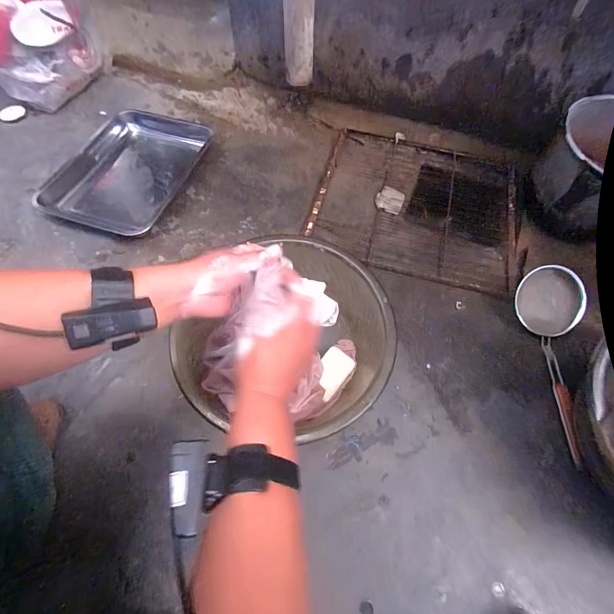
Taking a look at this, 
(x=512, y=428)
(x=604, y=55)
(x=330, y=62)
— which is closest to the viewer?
(x=512, y=428)

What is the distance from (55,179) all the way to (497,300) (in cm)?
105.3

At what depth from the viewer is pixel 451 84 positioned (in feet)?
2.585

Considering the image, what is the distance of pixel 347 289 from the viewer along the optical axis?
0.600 meters

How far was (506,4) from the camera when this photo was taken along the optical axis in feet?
2.084

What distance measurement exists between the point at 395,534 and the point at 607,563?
296mm

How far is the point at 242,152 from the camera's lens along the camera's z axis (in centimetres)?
85.5

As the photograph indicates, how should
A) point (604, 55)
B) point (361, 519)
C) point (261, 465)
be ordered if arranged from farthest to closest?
point (604, 55) → point (361, 519) → point (261, 465)

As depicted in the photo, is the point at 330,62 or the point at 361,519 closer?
the point at 361,519

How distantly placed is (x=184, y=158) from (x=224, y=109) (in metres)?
0.213

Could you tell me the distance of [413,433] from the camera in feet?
1.741

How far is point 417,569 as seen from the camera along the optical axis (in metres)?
0.446

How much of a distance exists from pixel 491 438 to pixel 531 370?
16.0 centimetres

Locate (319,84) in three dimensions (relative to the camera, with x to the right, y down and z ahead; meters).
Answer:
(0.037, -0.655, 0.919)

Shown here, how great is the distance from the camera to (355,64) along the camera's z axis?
85.9 centimetres

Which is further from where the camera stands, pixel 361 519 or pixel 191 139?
pixel 191 139

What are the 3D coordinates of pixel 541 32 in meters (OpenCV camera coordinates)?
(0.474, -0.554, 0.631)

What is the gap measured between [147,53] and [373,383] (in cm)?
120.3

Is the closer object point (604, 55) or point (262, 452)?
point (262, 452)

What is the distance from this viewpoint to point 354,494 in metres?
0.493

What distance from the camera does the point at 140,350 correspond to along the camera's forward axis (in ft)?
1.918

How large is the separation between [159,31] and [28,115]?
0.491 m

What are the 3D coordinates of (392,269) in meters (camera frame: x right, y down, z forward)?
(0.187, -0.082, 0.684)
